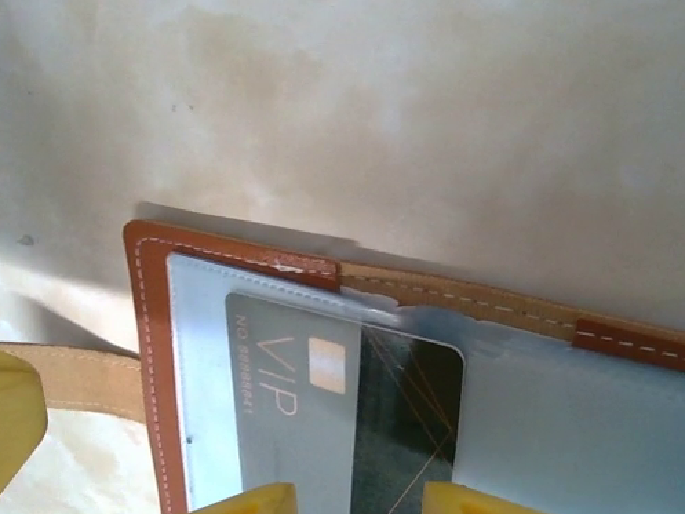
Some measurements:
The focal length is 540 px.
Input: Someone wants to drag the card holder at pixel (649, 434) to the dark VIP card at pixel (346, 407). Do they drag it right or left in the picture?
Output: left
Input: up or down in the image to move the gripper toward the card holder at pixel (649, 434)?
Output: up
